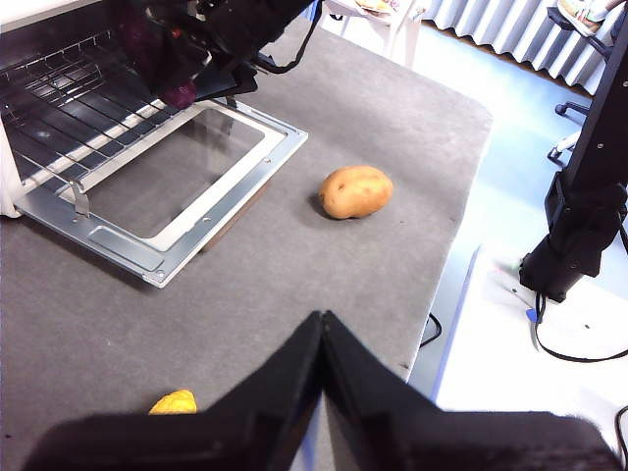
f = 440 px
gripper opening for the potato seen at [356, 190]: 6.1 centimeters.
